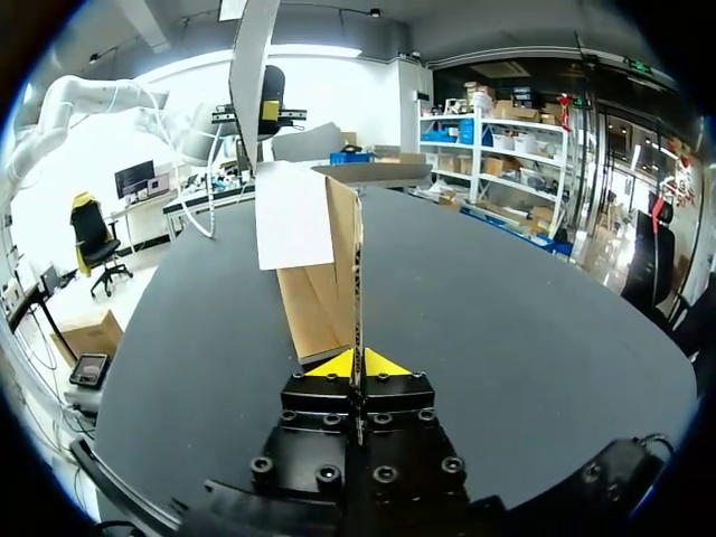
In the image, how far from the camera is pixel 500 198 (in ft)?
8.274

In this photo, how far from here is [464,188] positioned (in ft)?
9.847

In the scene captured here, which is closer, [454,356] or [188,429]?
[188,429]

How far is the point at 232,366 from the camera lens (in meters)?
0.164

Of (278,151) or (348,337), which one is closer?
(348,337)

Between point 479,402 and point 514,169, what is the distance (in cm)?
288.3

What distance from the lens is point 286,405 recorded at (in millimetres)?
73

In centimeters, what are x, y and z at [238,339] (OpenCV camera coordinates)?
(-11.3, 6.6, 19.2)

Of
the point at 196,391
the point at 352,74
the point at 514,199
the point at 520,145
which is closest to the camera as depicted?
the point at 196,391

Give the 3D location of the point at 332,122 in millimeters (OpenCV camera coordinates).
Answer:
(-405, -2160, 2995)

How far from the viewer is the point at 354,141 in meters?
3.254

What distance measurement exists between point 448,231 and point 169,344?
1.581 ft

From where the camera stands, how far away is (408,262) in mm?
326

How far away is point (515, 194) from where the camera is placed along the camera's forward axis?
2304mm

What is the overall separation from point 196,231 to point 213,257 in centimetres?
22.3

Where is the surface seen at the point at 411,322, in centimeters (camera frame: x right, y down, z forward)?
(4.8, 5.1, 21.7)

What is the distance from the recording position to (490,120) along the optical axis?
2029mm

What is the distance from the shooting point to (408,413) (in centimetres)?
7.0

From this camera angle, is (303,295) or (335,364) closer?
(335,364)

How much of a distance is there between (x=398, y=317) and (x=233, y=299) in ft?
0.617

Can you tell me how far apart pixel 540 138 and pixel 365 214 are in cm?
257.9

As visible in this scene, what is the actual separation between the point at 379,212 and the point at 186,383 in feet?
1.690

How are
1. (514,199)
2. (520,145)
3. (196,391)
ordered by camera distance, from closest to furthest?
(196,391) → (520,145) → (514,199)
